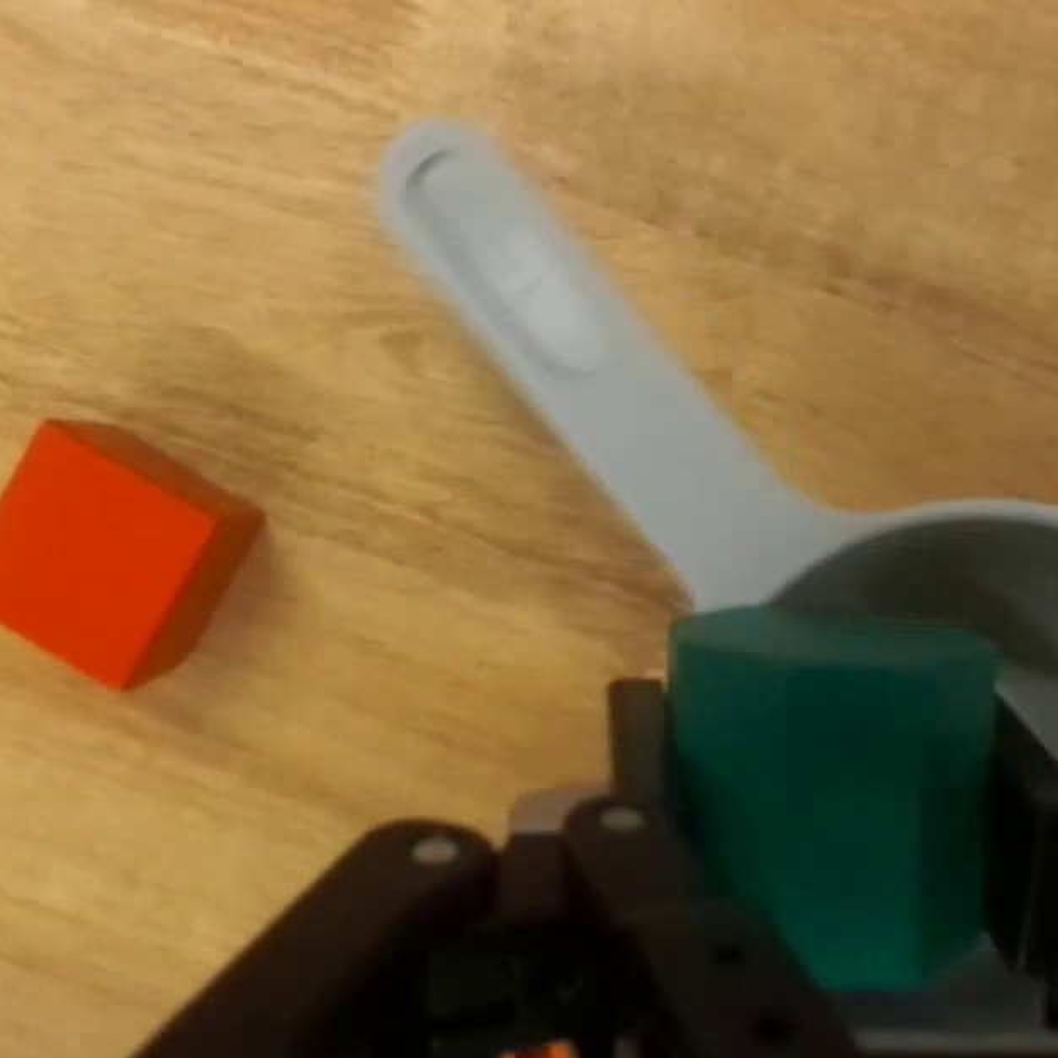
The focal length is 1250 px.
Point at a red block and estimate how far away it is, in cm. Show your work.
Location: (77, 549)
Opposite edges: (2, 493), (212, 615)
Apparent size = sqrt((212 - 2)**2 + (615 - 493)**2) = 243 px
True size ~ 3.9 cm
Depth = focal length * true size / apparent size = 1250 * 3.9 / 243 = 20.1 cm
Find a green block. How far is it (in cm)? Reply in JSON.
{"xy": [843, 763], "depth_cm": 13.7}
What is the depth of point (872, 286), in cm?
21.9
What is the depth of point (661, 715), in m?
0.15
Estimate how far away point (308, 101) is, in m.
0.21
